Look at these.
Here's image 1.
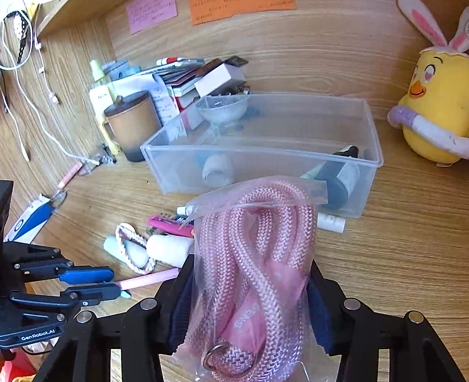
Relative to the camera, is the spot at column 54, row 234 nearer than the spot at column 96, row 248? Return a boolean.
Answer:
false
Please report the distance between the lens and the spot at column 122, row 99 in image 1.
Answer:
34.2 cm
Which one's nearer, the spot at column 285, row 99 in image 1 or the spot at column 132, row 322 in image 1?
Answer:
the spot at column 132, row 322 in image 1
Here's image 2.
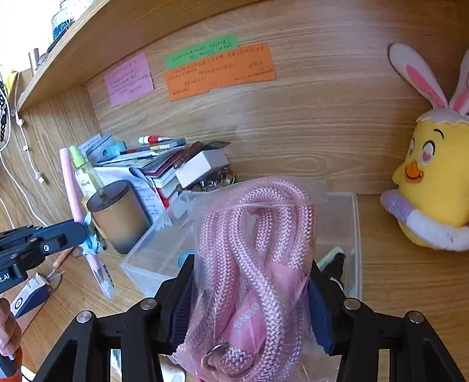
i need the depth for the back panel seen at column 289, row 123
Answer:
34.9 cm
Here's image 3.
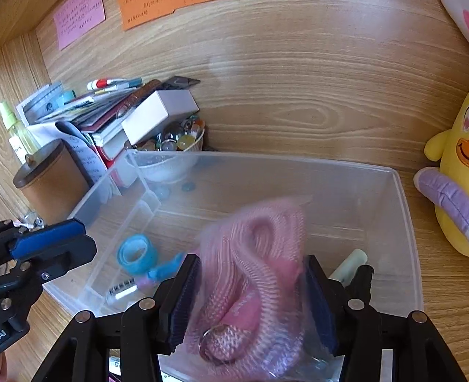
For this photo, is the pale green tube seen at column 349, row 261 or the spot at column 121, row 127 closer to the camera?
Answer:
the pale green tube seen at column 349, row 261
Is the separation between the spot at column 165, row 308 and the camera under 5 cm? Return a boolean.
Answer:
false
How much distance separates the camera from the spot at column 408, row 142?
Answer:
21.5 cm
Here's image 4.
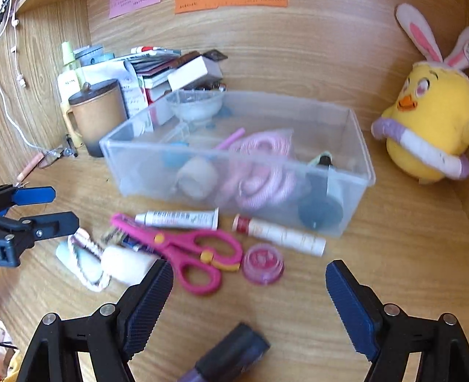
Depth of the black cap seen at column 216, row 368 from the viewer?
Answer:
9.9 cm
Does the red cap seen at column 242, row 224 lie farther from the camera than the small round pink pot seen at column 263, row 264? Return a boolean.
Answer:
true
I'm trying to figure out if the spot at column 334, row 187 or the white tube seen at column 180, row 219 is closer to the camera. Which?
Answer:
the spot at column 334, row 187
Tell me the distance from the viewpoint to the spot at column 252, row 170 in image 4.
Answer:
17.3 cm
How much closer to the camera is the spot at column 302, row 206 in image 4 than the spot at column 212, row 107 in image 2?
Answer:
20.2 cm
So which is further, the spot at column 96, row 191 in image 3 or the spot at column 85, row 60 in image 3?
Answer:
the spot at column 85, row 60 in image 3
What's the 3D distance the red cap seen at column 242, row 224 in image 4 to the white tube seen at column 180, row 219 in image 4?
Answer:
5.9 cm
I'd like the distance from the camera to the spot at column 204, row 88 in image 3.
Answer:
26.9 cm
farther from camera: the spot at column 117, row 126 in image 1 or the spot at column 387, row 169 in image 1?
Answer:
the spot at column 117, row 126 in image 1
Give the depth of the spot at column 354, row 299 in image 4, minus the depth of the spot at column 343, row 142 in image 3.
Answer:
-18.3 cm
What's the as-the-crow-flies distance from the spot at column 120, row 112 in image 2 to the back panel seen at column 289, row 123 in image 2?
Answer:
38.6 cm
